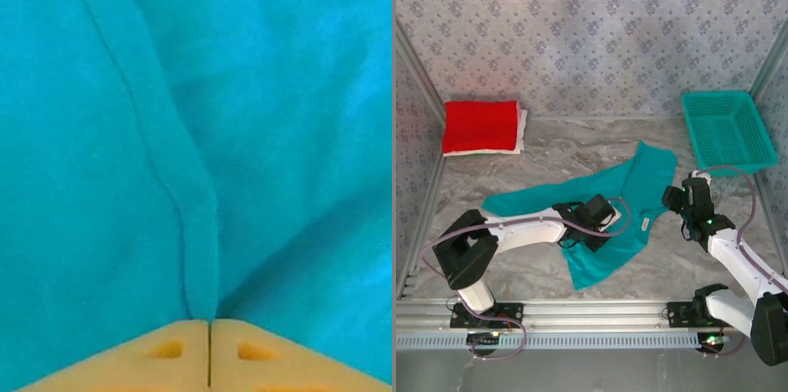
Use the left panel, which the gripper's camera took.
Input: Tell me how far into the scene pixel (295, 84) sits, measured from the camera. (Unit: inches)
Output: 4.8 inches
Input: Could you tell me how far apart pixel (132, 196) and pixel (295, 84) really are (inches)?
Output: 1.6 inches
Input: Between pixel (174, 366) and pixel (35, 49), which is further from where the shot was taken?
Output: pixel (35, 49)
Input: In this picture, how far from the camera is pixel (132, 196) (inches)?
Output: 4.9 inches
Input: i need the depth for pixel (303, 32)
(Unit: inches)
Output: 4.7 inches
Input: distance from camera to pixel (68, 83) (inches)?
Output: 4.8 inches
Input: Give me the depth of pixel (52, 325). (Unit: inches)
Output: 5.0 inches
